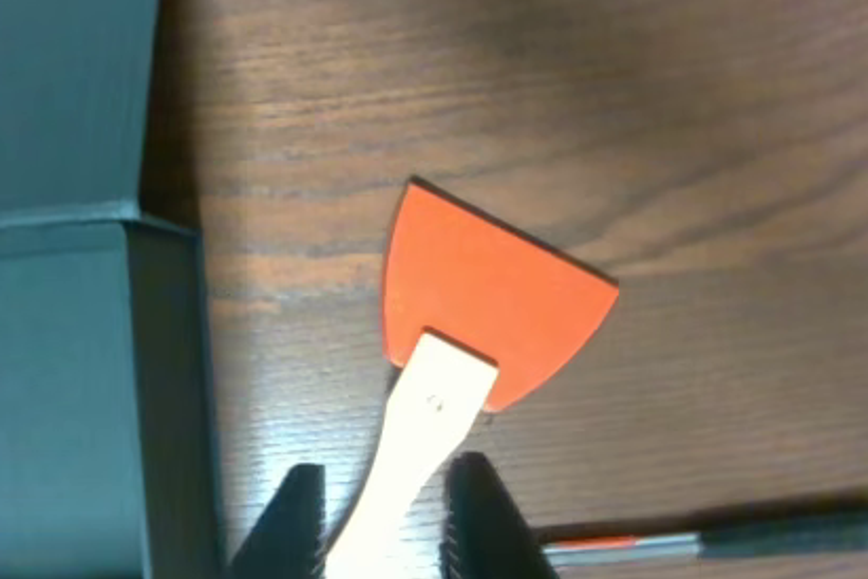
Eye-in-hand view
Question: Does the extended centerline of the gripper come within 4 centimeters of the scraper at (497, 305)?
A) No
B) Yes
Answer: A)

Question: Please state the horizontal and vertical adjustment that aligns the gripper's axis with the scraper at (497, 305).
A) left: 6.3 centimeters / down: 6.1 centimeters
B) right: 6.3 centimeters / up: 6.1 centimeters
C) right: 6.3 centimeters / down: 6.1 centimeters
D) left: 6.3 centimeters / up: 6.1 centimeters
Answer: C)

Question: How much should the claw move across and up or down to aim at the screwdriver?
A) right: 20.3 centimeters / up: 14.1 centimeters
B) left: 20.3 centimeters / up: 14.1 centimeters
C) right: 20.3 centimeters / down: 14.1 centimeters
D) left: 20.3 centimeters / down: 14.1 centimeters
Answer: C)

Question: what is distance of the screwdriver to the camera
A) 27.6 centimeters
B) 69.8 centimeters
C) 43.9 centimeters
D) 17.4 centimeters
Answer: A)

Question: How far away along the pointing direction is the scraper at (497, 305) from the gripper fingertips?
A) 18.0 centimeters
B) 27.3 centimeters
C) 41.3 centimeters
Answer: A)

